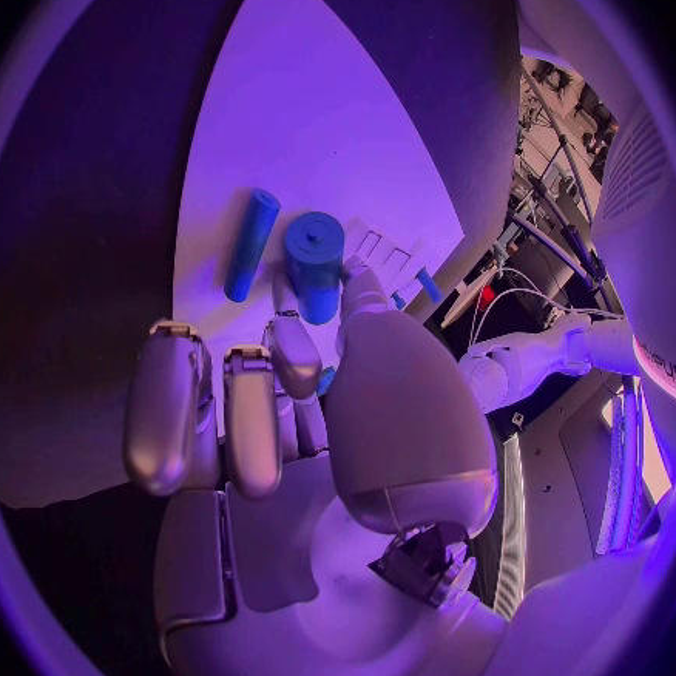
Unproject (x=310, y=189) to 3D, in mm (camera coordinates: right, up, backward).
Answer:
(-14, 64, -101)

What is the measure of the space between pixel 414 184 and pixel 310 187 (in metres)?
0.096

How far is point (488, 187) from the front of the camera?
242 millimetres

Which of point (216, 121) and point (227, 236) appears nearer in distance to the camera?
point (216, 121)

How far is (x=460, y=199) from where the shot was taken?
216mm

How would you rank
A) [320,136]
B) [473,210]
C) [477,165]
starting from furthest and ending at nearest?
[473,210]
[477,165]
[320,136]

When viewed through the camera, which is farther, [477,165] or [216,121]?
[477,165]

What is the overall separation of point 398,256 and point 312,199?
3.95 inches

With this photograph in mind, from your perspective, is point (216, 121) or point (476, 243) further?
point (476, 243)

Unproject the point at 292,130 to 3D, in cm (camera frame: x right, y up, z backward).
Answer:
(-2.0, 7.3, -7.3)

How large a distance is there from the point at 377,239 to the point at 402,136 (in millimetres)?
63

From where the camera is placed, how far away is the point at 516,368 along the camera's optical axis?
1.025 ft

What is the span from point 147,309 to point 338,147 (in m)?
0.127

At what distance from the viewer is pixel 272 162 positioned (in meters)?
0.079

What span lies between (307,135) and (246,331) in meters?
0.118

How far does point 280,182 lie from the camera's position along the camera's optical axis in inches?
3.47

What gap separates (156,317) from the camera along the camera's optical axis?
93 mm

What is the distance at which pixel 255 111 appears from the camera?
0.059 m

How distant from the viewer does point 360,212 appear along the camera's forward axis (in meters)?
0.135

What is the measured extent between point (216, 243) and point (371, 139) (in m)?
0.096

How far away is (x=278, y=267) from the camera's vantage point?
12.8cm

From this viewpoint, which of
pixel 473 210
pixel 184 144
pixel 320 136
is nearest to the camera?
pixel 184 144

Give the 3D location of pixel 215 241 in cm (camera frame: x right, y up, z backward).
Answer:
(-6.1, 3.8, -8.8)
